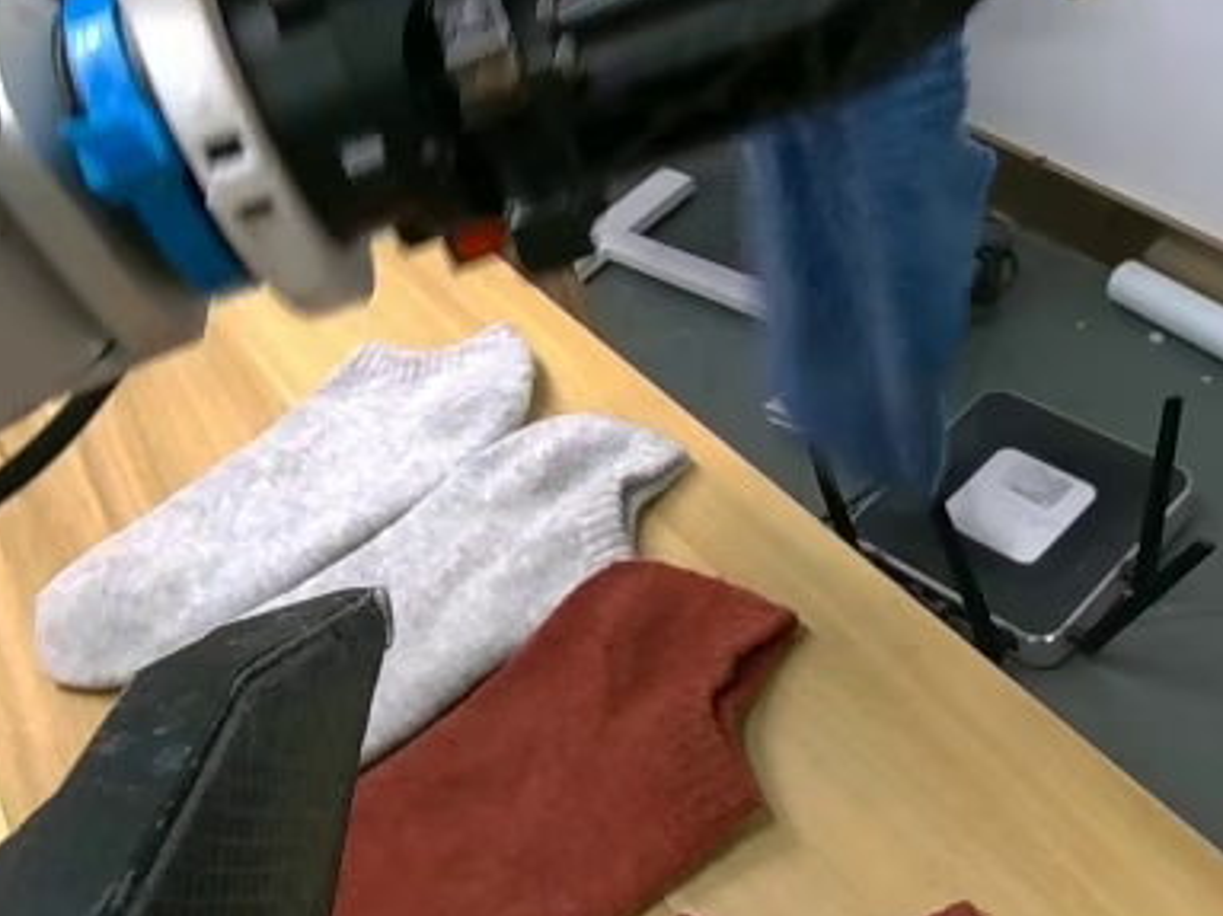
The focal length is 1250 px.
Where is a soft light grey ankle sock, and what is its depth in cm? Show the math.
Pixel: (378, 435)
Endpoints: (51, 676), (516, 333)
Size in the image = √((516 - 51)² + (676 - 333)²) = 578 px
True size ≈ 18.8 cm
Depth = focal length × true size / size in the image = 1250 × 18.8 / 578 = 40.7 cm
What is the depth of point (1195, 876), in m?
0.27
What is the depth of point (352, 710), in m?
0.10
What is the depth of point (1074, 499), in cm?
111.8
